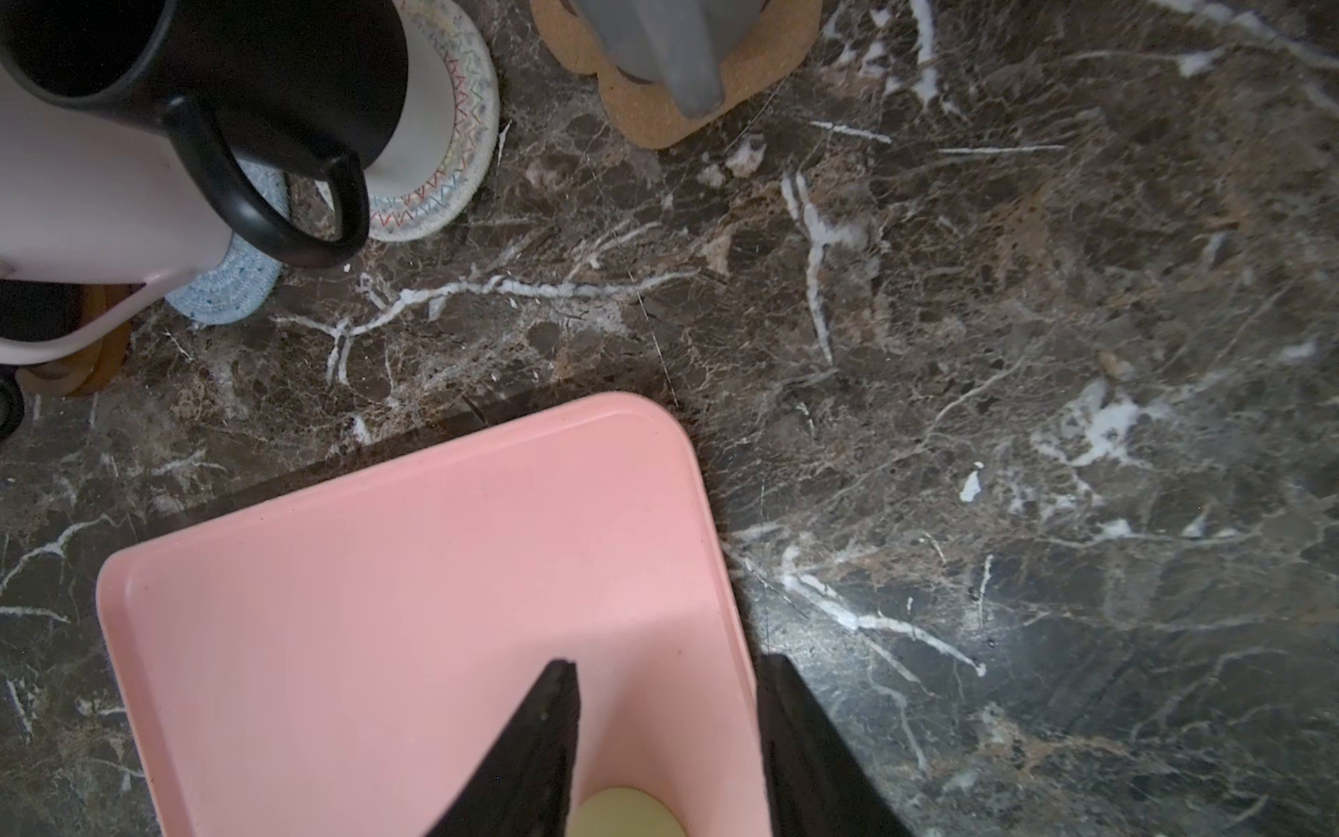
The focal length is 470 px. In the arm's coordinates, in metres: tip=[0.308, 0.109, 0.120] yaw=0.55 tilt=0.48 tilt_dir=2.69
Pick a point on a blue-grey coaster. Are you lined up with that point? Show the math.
Blue-grey coaster: at (225, 294)
Going straight down, the gripper lands at: (733, 523)
Gap right in the picture ≈ -0.269 m
Gap up in the picture ≈ 0.101 m
Picture right, in the arm's axes = (cos(yaw), sin(yaw)) = (cos(0.55), sin(0.55)) = (0.853, 0.523)
Picture up, in the arm's axes = (-sin(yaw), cos(yaw)) = (-0.523, 0.853)
Move = gap right × picture right + gap up × picture up = -0.269 × (0.853, 0.523) + 0.101 × (-0.523, 0.853) = (-0.282, -0.055) m
Goal = tip + move = (0.308, 0.109) + (-0.282, -0.055) = (0.026, 0.054) m
Length of the move = √((-0.282)² + (-0.055)²) = 0.287 m
Lined up (within 0.02 m)? 0.287 ≥ 0.02, so no
